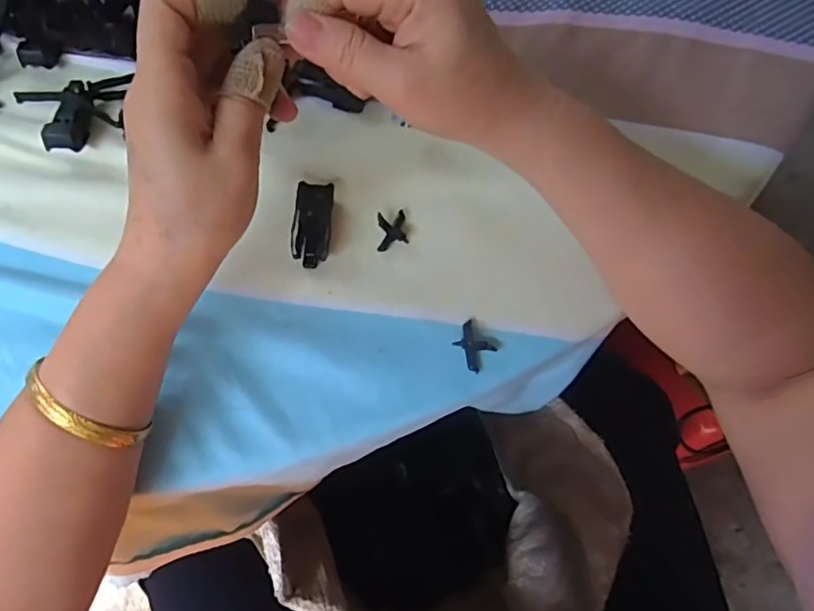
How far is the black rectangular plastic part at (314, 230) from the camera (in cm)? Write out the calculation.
Opposite edges: (314, 184), (308, 269)
True size ≈ 4.8 cm
Apparent size = sqrt((314 - 308)^2 + (269 - 184)^2) = 85 px
Focal length ≈ 580 px
Distance = focal length * true size / apparent size = 580 * 4.8 / 85 = 32.8 cm
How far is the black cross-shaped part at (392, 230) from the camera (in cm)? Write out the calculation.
Opposite edges: (380, 212), (380, 252)
True size ≈ 2.3 cm
Apparent size = 252 - 212 = 40 px
Distance = focal length * true size / apparent size = 580 * 2.3 / 40 = 33.4 cm
